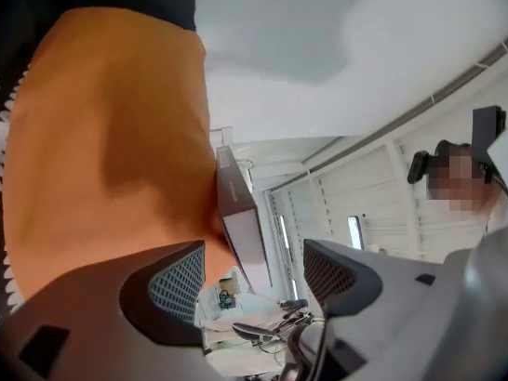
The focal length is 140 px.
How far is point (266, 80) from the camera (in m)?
0.600
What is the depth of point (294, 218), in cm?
471.8
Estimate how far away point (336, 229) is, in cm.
282.3
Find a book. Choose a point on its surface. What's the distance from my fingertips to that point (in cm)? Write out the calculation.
Where the fingertips would meet: at (267, 238), depth ≈ 11.0 cm
Book: at (237, 210), depth ≈ 10.3 cm
Forward = object depth - fingertip depth = 10.3 - 11.0 = -0.7 cm
Right of the fingertips ≈ -2.3 cm
Down from the fingertips ≈ -2.6 cm
Straight-line distance = √(forward² + right² + down²) = √((-0.7)² + (-2.3)² + (-2.6)²) = 3.5 cm
